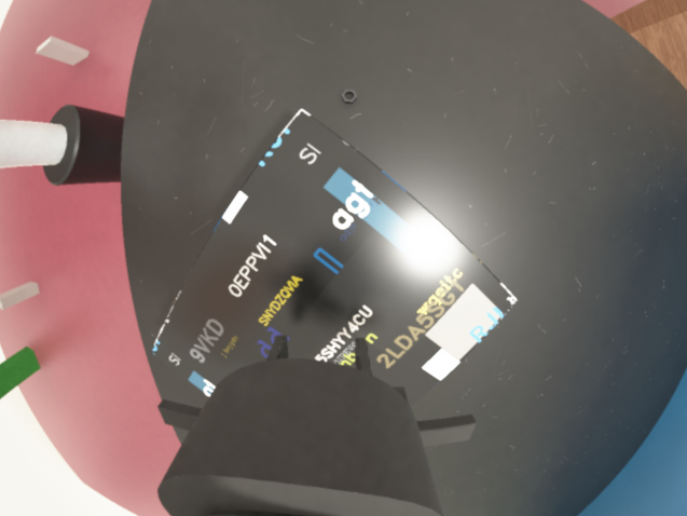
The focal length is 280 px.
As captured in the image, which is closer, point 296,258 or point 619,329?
point 296,258

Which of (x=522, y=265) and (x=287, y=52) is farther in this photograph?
(x=522, y=265)

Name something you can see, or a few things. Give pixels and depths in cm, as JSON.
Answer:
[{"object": "box", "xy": [329, 273], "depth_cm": 16.1}, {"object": "nut", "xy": [348, 92], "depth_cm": 17.5}]

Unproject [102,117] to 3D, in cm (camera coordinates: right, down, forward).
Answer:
(-27.0, -15.8, 19.7)

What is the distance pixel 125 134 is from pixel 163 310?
172mm

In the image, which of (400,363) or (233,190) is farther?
(233,190)

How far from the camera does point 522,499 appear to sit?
0.315 m

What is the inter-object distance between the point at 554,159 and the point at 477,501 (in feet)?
1.695

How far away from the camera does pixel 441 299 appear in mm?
164

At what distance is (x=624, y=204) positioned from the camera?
0.187 m

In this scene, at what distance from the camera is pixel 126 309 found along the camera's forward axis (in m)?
1.131

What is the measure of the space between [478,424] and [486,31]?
395 mm

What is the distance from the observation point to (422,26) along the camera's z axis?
0.528 ft

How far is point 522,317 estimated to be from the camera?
0.217 meters

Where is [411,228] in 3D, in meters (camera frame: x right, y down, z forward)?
(0.039, -0.017, 0.154)

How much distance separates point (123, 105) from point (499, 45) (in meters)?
1.505

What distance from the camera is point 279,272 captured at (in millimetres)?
162

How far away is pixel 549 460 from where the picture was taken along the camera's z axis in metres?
0.281
